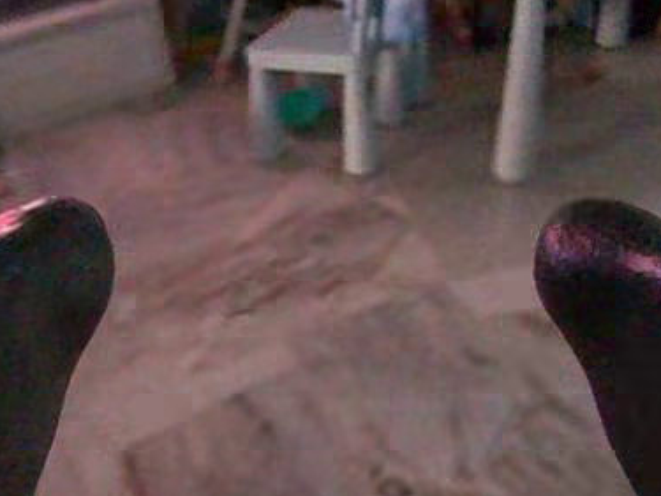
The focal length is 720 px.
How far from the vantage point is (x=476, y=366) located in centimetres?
112.4

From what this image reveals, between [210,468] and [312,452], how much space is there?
142mm

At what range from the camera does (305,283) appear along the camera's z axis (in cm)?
131.3

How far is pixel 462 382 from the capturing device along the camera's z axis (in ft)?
3.620

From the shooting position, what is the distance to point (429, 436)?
3.375ft

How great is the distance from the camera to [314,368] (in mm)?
1145

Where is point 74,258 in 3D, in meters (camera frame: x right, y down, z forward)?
(-0.033, 0.001, 0.090)

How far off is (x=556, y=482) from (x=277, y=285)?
0.570m

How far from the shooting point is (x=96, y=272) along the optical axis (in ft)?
0.320

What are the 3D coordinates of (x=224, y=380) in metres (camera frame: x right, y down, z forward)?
(-0.167, 0.206, 1.134)

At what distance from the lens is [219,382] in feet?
3.710

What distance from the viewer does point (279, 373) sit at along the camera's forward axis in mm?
1138

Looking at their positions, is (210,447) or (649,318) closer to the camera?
(649,318)

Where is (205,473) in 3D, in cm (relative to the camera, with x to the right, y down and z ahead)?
(-17.2, 30.7, 99.6)

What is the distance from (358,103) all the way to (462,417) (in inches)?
28.92

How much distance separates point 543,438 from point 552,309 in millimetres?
979

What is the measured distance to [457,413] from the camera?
1.056 m

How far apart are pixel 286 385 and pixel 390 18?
783 mm
